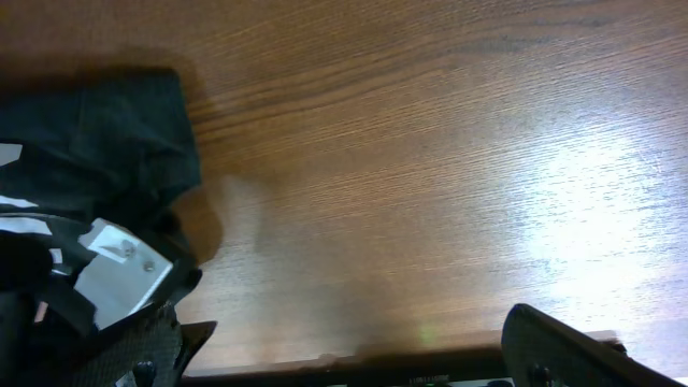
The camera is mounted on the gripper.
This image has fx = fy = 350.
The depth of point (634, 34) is 22.7 centimetres.
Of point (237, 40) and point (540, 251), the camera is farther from point (540, 251).
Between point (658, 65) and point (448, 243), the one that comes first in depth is point (658, 65).
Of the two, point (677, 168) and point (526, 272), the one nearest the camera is point (677, 168).
